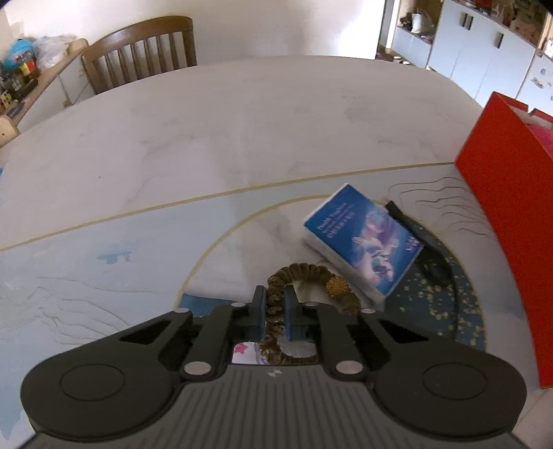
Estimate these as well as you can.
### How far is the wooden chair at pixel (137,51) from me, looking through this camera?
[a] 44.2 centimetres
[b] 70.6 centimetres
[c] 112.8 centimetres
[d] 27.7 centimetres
b

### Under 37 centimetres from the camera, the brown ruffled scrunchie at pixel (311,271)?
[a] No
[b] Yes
b

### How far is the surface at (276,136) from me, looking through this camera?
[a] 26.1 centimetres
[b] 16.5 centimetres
a

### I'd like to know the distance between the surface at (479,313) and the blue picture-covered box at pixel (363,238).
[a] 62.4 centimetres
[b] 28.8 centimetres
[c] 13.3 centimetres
c

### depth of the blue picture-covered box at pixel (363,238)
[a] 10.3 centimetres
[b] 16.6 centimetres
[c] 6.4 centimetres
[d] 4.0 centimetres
b

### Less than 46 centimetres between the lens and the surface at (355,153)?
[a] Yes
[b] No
a

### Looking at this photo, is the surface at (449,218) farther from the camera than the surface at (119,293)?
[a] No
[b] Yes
b

